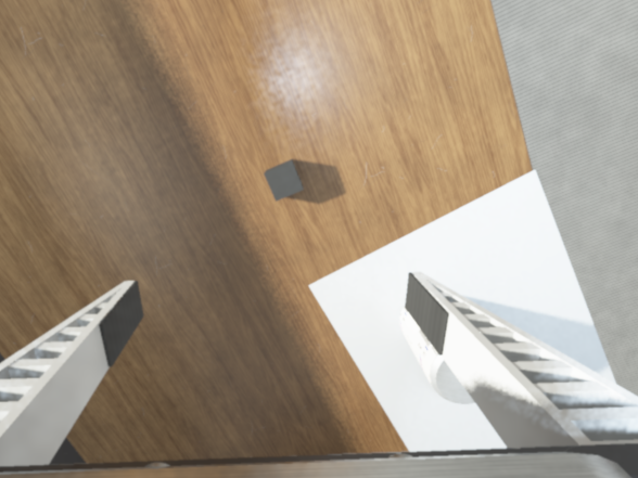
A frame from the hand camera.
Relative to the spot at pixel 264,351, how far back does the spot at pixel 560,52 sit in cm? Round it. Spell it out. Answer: Eighty centimetres.
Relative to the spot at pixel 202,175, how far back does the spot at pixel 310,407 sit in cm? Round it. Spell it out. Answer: Ten centimetres.
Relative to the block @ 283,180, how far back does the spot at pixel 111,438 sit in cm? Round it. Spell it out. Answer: Twelve centimetres.
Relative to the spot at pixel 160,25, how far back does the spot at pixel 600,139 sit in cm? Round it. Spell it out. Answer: One hundred one centimetres.
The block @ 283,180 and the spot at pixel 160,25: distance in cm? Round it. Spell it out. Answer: Twenty centimetres.
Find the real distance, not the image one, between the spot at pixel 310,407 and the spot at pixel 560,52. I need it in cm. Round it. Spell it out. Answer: One hundred thirty-seven centimetres.
